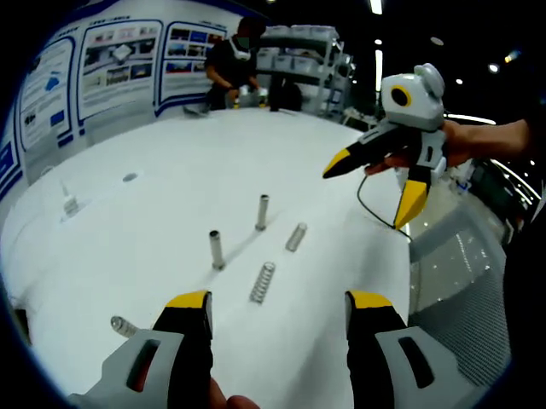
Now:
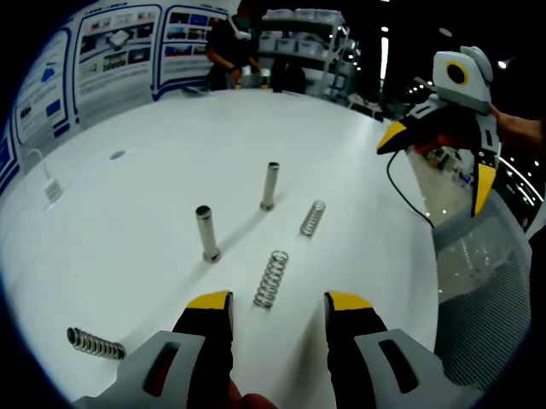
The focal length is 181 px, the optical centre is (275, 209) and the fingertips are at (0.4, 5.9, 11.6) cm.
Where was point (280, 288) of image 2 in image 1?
[269, 289]
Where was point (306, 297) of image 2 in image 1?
[289, 297]
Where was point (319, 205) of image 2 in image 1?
[302, 226]
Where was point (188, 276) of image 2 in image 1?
[201, 280]
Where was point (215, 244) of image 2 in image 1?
[222, 257]
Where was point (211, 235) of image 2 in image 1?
[219, 251]
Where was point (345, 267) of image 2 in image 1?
[320, 275]
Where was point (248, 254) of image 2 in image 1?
[246, 264]
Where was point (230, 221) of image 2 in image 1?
[233, 238]
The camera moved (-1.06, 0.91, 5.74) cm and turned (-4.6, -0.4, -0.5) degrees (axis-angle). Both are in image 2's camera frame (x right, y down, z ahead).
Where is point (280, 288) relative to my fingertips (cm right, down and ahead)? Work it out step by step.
Same point in image 1: (269, 289)
Lens distortion: too large to triangulate
Depth ≈ 14.4 cm
Right of the camera ≈ 0.4 cm
Down from the camera ≈ 6.8 cm
Offset = (right, down, depth) - fingertips = (0.4, 6.8, 14.4) - (0.4, 5.9, 11.6) = (0.0, 0.9, 2.8) cm
Between the fingers? no
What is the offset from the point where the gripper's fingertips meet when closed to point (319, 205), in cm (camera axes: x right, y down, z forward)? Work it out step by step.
Same point in image 1: (302, 226)
Lens distortion: small
Corrected for the turn = (302, 226) rotated by (4.6, 0.4, 0.5) degrees = (303, 212)
Disparity in x = 303 - 319 = -16 px
Pixels from centre = 303 - 275 = 28 px
Depth = (focal length · move right - pixels from centre · move ahead) / disparity = (181 · (-1.06) - 28 · 5.74) / (-16) = (-191.86 - 160.72) / (-16) = -352.58 / (-16) = 22.0 cm
Right of the camera = (x - centre x) · depth / focal length = (319 - 275) · 22.0 / 181 = 5.3 cm
Down from the camera = (y - centre y) · depth / focal length = (205 - 209) · 22.0 / 181 = -0.5 cm
Offset = (right, down, depth) - fingertips = (5.3, -0.5, 22.0) - (0.4, 5.9, 11.6) = (4.9, -6.4, 10.4) cm
Between the fingers? no
